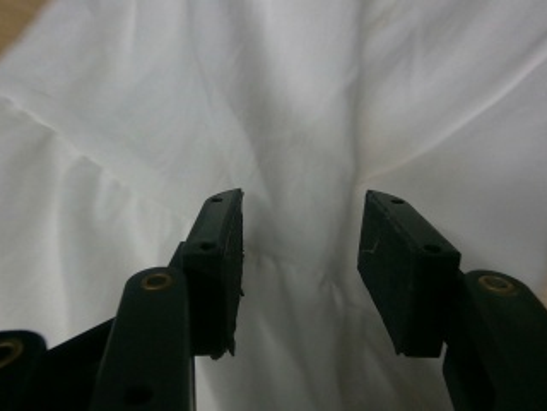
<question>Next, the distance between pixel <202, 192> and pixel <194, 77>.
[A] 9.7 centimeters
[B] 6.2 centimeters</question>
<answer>B</answer>
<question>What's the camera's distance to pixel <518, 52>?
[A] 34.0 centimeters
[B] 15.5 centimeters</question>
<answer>B</answer>
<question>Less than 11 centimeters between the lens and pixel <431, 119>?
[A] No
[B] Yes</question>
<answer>A</answer>
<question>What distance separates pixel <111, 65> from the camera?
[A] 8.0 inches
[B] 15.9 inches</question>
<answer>A</answer>
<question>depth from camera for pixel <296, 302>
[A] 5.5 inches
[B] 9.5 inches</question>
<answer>A</answer>
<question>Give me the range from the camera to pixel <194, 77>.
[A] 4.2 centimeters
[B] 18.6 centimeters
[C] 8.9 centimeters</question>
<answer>B</answer>
